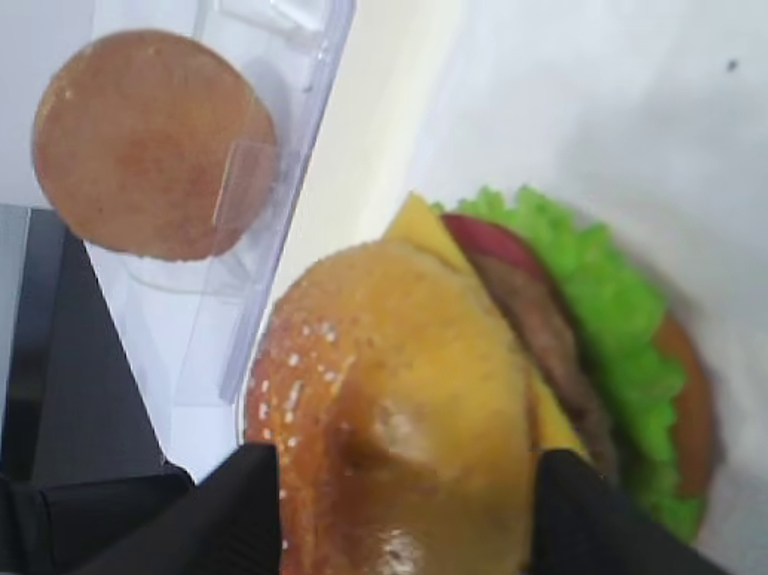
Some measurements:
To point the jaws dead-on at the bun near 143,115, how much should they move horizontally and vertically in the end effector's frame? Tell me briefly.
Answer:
Roughly 10.7 cm to the left and 4.2 cm up.
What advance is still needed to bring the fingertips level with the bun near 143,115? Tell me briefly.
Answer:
That'd be 19.8 cm.
